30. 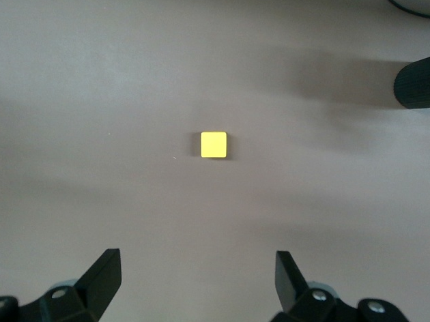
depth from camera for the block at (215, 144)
Approx. 20.2 inches
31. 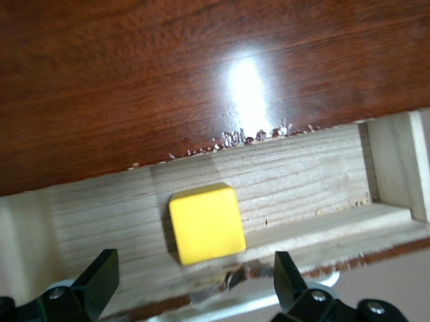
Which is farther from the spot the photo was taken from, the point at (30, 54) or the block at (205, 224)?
The block at (205, 224)
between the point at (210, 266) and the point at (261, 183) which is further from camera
The point at (261, 183)
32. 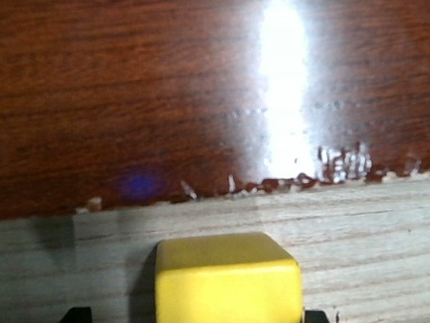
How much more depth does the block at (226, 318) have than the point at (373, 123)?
Approx. 1.5 inches
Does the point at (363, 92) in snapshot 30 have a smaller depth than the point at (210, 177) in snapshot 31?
No
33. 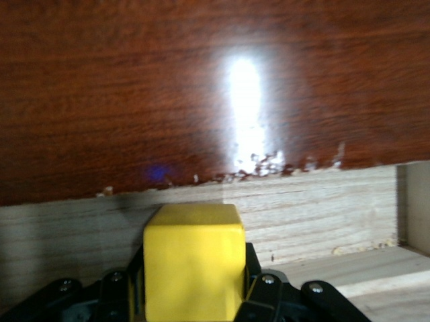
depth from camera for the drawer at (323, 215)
Approx. 7.8 inches
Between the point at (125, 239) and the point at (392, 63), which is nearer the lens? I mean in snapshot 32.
The point at (392, 63)
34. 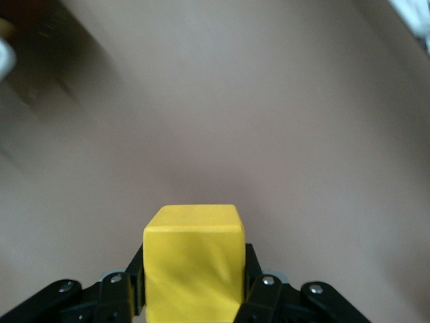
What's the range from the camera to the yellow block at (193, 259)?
Approx. 5.2 inches
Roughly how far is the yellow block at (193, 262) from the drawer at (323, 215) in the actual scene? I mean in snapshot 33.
Approx. 4.5 inches
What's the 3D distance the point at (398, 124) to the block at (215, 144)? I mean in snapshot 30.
Approx. 15.6 inches
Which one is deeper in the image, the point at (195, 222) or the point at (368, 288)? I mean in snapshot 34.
The point at (368, 288)
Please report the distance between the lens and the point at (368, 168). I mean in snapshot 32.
Approx. 4.0 inches
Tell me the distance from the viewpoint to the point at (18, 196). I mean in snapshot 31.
Approx. 7.5 inches
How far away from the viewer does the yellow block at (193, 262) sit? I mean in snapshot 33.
Approx. 5.3 inches
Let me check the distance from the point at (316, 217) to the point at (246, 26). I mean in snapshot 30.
Approx. 17.1 inches
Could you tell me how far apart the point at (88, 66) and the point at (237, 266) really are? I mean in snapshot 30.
Approx. 21.5 inches
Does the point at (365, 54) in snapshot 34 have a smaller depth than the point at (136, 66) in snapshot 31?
No
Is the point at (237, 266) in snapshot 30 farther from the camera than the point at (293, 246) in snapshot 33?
Yes
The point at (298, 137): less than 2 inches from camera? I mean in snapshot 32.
No
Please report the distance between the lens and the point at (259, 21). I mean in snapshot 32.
Approx. 3.8 inches
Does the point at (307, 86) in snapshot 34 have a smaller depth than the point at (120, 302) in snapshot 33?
No
